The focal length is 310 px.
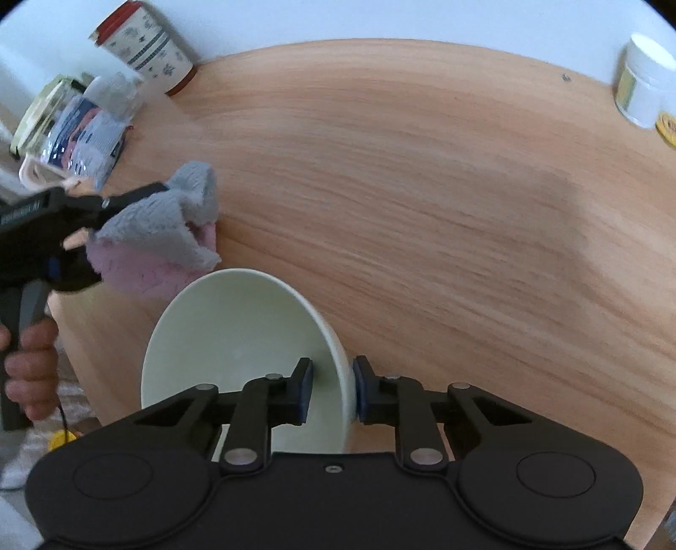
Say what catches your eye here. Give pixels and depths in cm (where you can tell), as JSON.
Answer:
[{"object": "white jar", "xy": [642, 85]}, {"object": "pale green bowl", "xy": [237, 338], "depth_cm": 15.6}, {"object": "wooden table", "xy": [422, 190], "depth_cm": 18.2}, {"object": "packet", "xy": [76, 123]}]

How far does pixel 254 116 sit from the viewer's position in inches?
10.56

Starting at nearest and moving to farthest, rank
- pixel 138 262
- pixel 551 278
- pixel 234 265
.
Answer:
pixel 551 278
pixel 138 262
pixel 234 265

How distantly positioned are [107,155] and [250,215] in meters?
0.388

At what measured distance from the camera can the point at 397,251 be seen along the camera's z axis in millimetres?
179

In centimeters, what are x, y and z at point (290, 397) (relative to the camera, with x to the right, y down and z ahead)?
(-1.5, 3.2, 9.4)

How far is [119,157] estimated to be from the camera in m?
0.404

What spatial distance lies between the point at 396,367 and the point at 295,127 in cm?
20.8

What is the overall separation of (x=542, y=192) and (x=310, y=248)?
151mm

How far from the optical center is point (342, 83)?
0.771 feet

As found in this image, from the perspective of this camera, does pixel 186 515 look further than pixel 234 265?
No

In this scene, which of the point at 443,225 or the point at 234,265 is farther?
the point at 234,265

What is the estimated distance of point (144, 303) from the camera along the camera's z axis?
26.3 cm

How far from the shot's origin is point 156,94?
42.3cm

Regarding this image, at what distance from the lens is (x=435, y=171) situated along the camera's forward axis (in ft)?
0.596

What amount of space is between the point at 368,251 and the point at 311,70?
8.49 inches

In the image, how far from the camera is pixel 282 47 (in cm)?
29.5

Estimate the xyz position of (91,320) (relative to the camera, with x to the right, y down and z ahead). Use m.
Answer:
(-0.317, 0.032, 0.310)
